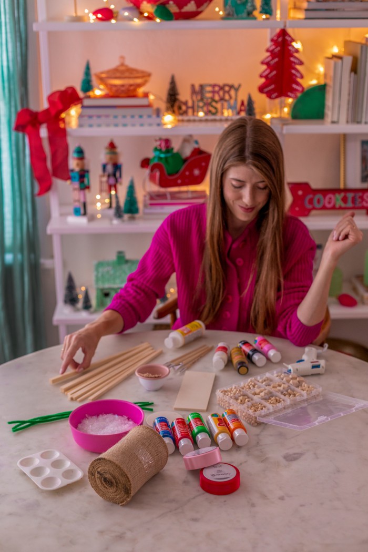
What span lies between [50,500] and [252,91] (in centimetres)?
215

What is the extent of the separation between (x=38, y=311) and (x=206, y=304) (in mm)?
1253

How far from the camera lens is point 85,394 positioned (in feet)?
4.73

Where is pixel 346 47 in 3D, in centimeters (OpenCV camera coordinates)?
(69, -97, 259)

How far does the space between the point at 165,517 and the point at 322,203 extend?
187 cm

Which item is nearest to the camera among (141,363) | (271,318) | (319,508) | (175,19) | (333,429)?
(319,508)

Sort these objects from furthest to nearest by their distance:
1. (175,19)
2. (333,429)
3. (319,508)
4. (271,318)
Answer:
(175,19) > (271,318) > (333,429) > (319,508)

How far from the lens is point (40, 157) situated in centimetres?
252

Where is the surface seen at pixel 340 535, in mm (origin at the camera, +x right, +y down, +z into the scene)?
(257, 425, 1001)

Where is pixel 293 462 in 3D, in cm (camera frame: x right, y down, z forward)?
(21, 36, 119)

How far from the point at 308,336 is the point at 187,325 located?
0.35 meters

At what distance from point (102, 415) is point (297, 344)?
64cm

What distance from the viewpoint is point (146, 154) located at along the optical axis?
2838 mm

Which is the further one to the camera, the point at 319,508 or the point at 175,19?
the point at 175,19

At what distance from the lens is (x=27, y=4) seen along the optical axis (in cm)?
264

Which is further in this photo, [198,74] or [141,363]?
[198,74]

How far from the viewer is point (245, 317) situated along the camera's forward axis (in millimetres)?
1964

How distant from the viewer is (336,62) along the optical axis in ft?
8.05

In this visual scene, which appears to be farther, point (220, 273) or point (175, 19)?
point (175, 19)

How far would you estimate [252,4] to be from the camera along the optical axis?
244 centimetres

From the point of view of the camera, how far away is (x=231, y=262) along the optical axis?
1.98 metres

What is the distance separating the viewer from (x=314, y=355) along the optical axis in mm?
1597

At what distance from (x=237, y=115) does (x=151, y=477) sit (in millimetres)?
1819
